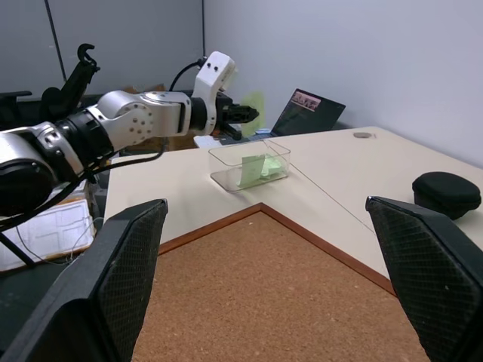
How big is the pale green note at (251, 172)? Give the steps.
True size ≈ 5.9 cm
Edge pixels: (249, 185), (254, 156)
Size in the image = √((254 - 249)² + (185 - 156)²) = 29 px
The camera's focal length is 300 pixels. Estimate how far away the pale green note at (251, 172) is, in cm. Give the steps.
Distance = focal length · true size / size in the image = 300 · 5.9 / 29 = 61.0 cm
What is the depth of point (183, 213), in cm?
49.1
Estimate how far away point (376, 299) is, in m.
0.314
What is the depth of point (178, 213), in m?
0.493
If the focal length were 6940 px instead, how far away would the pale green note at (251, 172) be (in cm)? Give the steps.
Distance = focal length · true size / size in the image = 6940 · 5.9 / 29 = 1411.9 cm
